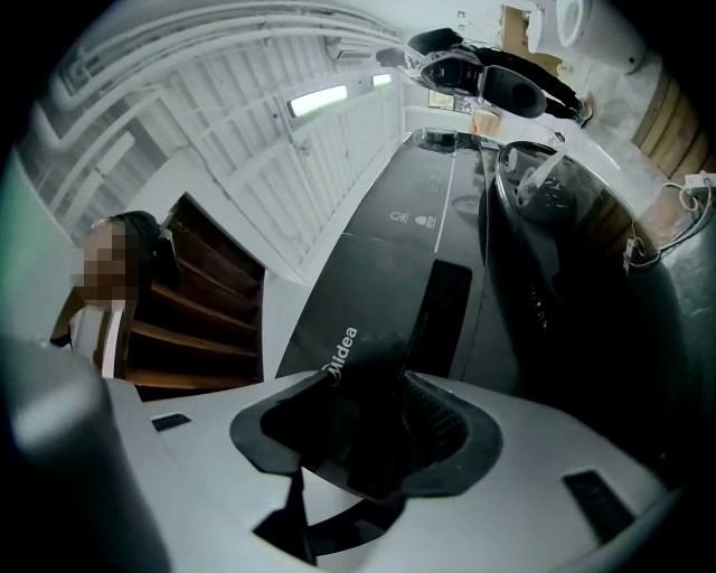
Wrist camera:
What's the spatial distance between point (336, 158) and point (297, 280), in m? No need to be exact. Reply in plain English. Straight line: 2.4 metres.
Between point (349, 135) and point (229, 238), what's the distance, in m? No need to be exact. Reply in plain English. They're about 3.0 metres apart.
Which is the closer of the two, point (229, 238) or point (297, 280)? Reply in plain English. Point (229, 238) is in front.
